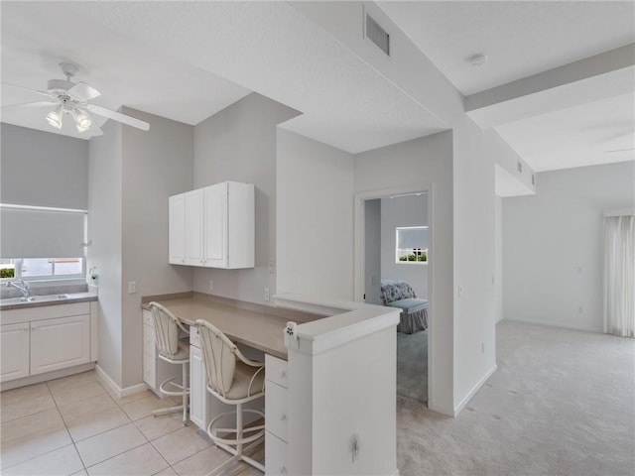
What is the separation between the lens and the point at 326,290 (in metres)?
3.45

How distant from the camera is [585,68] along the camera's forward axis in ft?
7.89

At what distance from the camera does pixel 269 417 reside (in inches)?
76.5

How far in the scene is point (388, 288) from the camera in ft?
18.0

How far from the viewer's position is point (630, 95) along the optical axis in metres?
3.16

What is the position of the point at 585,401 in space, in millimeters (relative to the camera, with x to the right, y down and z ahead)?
(2781, 1691, 3213)

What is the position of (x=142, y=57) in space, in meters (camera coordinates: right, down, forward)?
(-1.46, -1.51, 2.59)

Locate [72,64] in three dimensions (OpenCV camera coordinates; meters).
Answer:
(-2.08, -1.47, 2.63)

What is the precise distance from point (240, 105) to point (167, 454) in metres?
3.32

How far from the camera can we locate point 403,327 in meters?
5.38

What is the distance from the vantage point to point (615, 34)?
7.04 feet

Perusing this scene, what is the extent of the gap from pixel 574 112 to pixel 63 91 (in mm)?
5046

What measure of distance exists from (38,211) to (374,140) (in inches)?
178

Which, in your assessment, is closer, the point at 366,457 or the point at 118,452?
the point at 366,457

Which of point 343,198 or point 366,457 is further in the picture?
point 343,198

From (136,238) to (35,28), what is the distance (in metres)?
2.01

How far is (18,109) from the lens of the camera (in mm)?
2416

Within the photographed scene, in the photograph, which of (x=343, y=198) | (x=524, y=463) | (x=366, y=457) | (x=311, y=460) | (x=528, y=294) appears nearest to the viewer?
(x=311, y=460)

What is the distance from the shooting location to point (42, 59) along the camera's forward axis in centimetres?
259

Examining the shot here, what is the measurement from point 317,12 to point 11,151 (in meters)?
4.53

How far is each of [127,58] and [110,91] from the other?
744 millimetres

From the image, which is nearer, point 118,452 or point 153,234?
point 118,452

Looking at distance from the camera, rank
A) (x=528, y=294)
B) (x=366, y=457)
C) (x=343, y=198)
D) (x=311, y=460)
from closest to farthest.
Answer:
(x=311, y=460) < (x=366, y=457) < (x=343, y=198) < (x=528, y=294)
